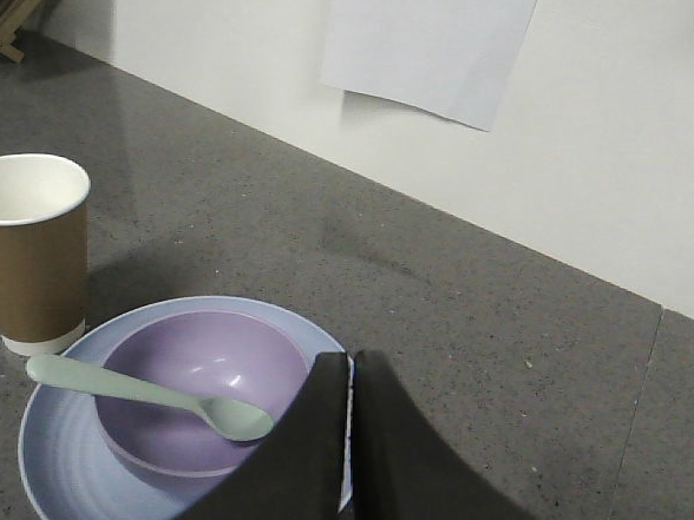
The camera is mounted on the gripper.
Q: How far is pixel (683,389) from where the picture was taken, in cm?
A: around 52.1 cm
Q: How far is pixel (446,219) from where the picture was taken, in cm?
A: around 69.4 cm
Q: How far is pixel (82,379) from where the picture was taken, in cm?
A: around 35.0 cm
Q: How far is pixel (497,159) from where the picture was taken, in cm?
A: around 64.2 cm
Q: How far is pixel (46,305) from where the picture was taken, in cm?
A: around 42.3 cm
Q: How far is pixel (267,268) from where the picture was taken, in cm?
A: around 57.2 cm
